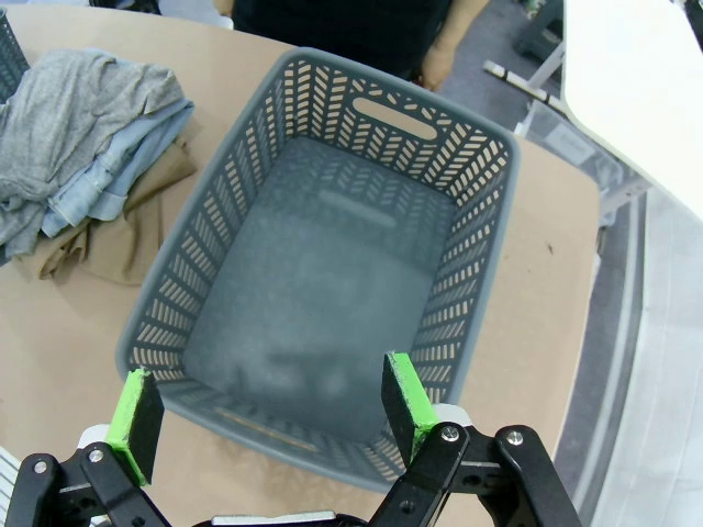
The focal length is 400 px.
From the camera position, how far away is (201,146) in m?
0.417

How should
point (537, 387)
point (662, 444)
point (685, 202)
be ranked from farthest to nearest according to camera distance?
point (662, 444) → point (685, 202) → point (537, 387)

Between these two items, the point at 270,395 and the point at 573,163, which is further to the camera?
the point at 573,163

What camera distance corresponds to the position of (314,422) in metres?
0.360

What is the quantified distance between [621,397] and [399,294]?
4.699ft

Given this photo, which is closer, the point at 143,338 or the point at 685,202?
the point at 143,338

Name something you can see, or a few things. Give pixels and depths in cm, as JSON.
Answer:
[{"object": "light blue denim bottoms", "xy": [116, 177], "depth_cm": 32.1}]

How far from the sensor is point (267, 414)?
0.351 m

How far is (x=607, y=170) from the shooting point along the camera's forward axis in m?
1.380

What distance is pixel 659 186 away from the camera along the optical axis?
20.43 inches

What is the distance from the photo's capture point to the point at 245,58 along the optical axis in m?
0.458

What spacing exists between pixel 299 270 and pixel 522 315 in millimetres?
250

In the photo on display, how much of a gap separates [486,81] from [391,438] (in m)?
1.776

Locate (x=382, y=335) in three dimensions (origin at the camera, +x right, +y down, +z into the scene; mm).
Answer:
(31, 62, 389)

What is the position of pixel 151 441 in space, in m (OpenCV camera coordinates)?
(-0.065, 0.054, 0.109)

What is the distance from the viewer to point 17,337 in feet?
1.084

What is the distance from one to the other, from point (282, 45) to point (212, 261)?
0.321m

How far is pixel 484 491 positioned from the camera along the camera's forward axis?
0.291ft
